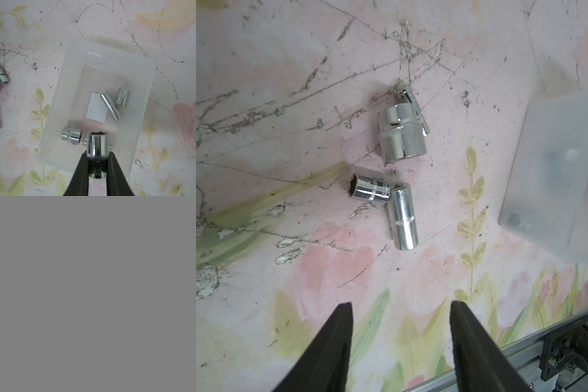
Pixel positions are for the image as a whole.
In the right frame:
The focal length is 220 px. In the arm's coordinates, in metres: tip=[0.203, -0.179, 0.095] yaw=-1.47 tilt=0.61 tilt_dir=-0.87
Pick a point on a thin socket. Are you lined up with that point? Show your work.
Thin socket: pixel (414, 102)
Going straight down, the gripper lands at: (347, 249)
Offset right in the image ≈ 0.046 m
Offset up in the image ≈ 0.101 m
Image right, in the arm's axes = (cos(yaw), sin(yaw)) = (cos(-1.47), sin(-1.47)) = (0.101, -0.995)
Image up, in the arm's axes = (-sin(yaw), cos(yaw)) = (0.995, 0.101)
Move = offset right × image right + offset up × image up = 0.046 × (0.101, -0.995) + 0.101 × (0.995, 0.101) = (0.105, -0.036) m
Goal = tip + move = (0.203, -0.179) + (0.105, -0.036) = (0.308, -0.215) m
Length of the move = √(0.105² + (-0.036)²) = 0.111 m
Lined up (within 0.02 m)? 0.111 ≥ 0.02, so no
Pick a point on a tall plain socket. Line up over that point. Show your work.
Tall plain socket: pixel (403, 218)
Going straight down, the gripper lands at: (347, 249)
Offset right in the image ≈ 0.036 m
Offset up in the image ≈ 0.022 m
Image right, in the arm's axes = (cos(yaw), sin(yaw)) = (cos(-1.47), sin(-1.47)) = (0.101, -0.995)
Image up, in the arm's axes = (-sin(yaw), cos(yaw)) = (0.995, 0.101)
Move = offset right × image right + offset up × image up = 0.036 × (0.101, -0.995) + 0.022 × (0.995, 0.101) = (0.026, -0.034) m
Goal = tip + move = (0.203, -0.179) + (0.026, -0.034) = (0.229, -0.213) m
Length of the move = √(0.026² + (-0.034)²) = 0.043 m
Lined up before the move (within 0.02 m)? 0.043 ≥ 0.02, so no
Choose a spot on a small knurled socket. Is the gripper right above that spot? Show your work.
Small knurled socket: pixel (368, 190)
Going straight down, the gripper lands at: (347, 249)
Offset right in the image ≈ 0.010 m
Offset up in the image ≈ 0.043 m
Image right, in the arm's axes = (cos(yaw), sin(yaw)) = (cos(-1.47), sin(-1.47)) = (0.101, -0.995)
Image up, in the arm's axes = (-sin(yaw), cos(yaw)) = (0.995, 0.101)
Move = offset right × image right + offset up × image up = 0.010 × (0.101, -0.995) + 0.043 × (0.995, 0.101) = (0.044, -0.006) m
Goal = tip + move = (0.203, -0.179) + (0.044, -0.006) = (0.247, -0.185) m
Length of the move = √(0.044² + (-0.006)²) = 0.044 m
Lined up (within 0.02 m)? 0.044 ≥ 0.02, so no
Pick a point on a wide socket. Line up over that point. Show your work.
Wide socket: pixel (403, 139)
Going straight down, the gripper lands at: (347, 249)
Offset right in the image ≈ 0.029 m
Offset up in the image ≈ 0.074 m
Image right, in the arm's axes = (cos(yaw), sin(yaw)) = (cos(-1.47), sin(-1.47)) = (0.101, -0.995)
Image up, in the arm's axes = (-sin(yaw), cos(yaw)) = (0.995, 0.101)
Move = offset right × image right + offset up × image up = 0.029 × (0.101, -0.995) + 0.074 × (0.995, 0.101) = (0.077, -0.021) m
Goal = tip + move = (0.203, -0.179) + (0.077, -0.021) = (0.280, -0.200) m
Length of the move = √(0.077² + (-0.021)²) = 0.080 m
Lined up before the move (within 0.02 m)? 0.080 ≥ 0.02, so no
